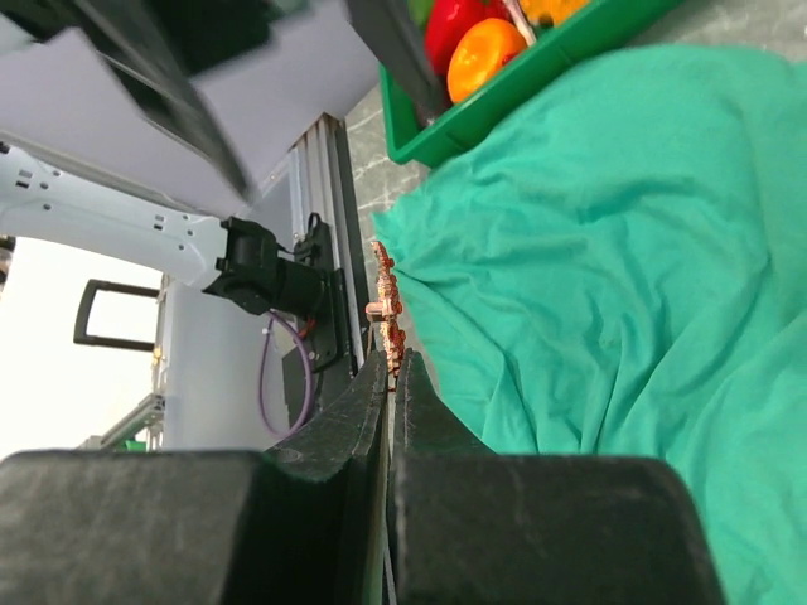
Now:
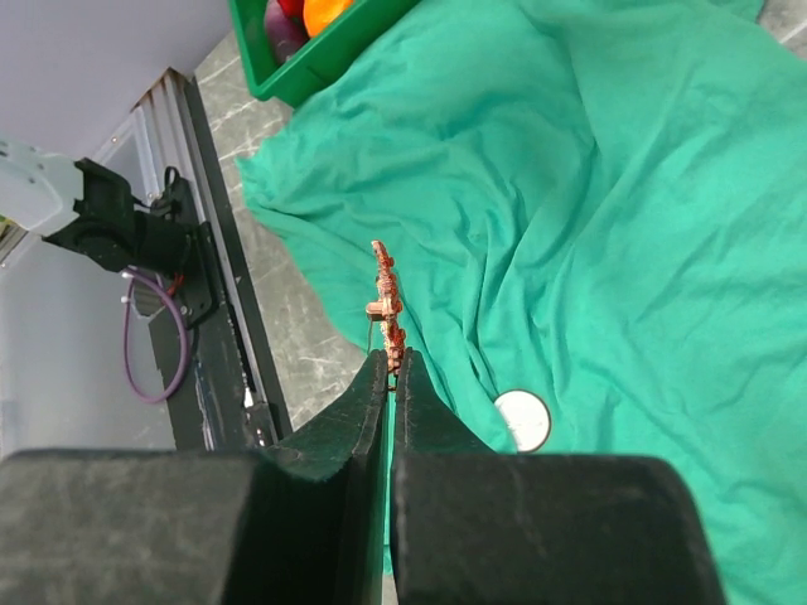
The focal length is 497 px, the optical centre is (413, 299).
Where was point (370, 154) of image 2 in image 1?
[501, 230]
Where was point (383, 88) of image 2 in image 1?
[523, 159]
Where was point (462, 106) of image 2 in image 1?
[607, 191]
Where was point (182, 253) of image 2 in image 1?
[315, 299]
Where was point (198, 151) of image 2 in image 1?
[341, 197]
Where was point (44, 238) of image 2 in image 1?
[199, 290]
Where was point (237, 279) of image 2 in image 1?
[363, 329]
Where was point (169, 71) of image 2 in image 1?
[324, 115]
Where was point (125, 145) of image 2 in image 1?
[280, 183]
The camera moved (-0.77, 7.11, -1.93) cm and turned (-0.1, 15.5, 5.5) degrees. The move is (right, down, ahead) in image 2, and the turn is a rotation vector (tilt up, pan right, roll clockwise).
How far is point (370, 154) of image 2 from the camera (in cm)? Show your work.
Same point in image 1: (501, 230)
Lens distortion: small
With the camera's turn undone = (501, 230) rotated by (0.1, -15.5, -5.5) degrees = (359, 228)
Parallax in y = 228 - 154 = 74 px
Pixels from centre = 228 - 299 = -71 px
Depth = (focal length × move down - pixels from centre × move ahead) / parallax = (497 × 7.11 - (-71) × (-1.93)) / 74 = (3533.67 - 137.03) / 74 = 3396.64 / 74 = 45.9 cm
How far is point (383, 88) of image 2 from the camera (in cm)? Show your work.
Same point in image 1: (523, 159)
Lens distortion: small
With the camera's turn undone = (523, 159) rotated by (0.1, -15.5, -5.5) degrees = (373, 157)
Parallax in y = 157 - 88 = 69 px
Pixels from centre = 157 - 299 = -142 px
Depth = (focal length × move down - pixels from centre × move ahead) / parallax = (497 × 7.11 - (-142) × (-1.93)) / 69 = (3533.67 - 274.06) / 69 = 3259.61 / 69 = 47.2 cm
